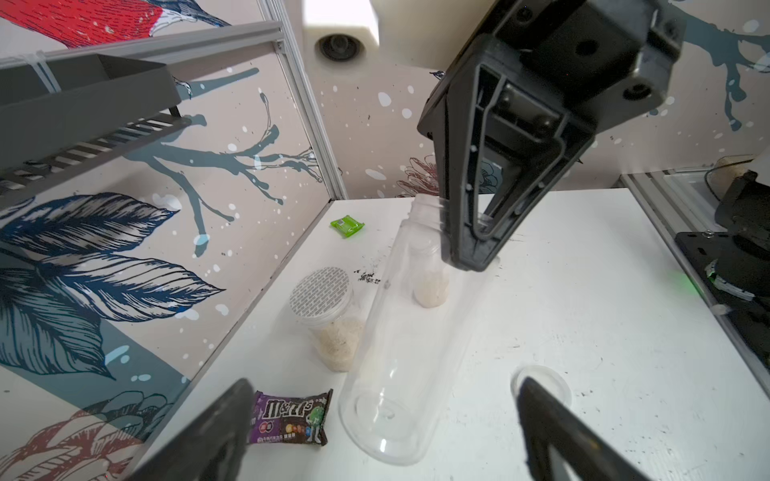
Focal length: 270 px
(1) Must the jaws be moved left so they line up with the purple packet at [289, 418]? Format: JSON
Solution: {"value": true}
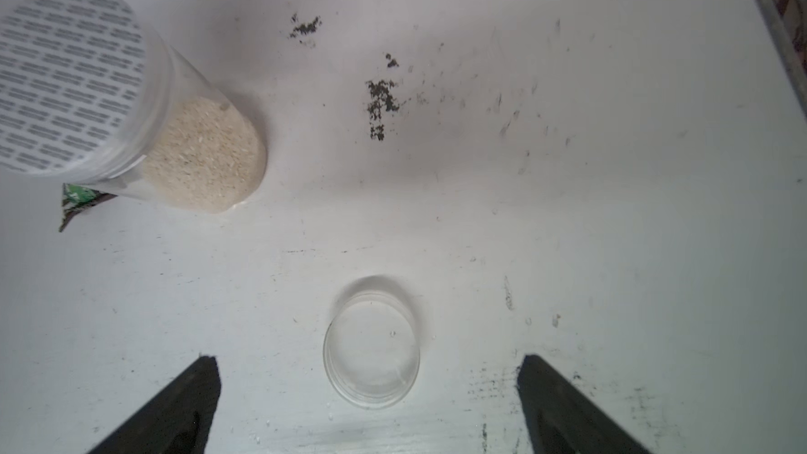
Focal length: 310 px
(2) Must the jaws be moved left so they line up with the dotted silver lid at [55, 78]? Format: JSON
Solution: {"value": true}
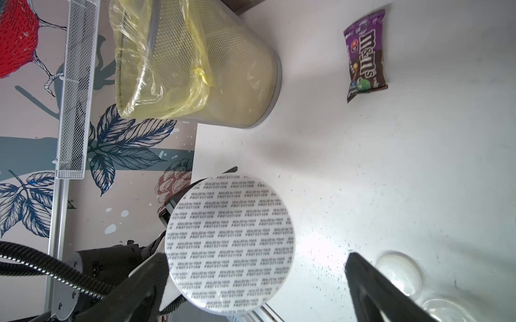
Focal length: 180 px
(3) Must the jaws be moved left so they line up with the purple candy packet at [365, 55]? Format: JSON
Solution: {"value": false}
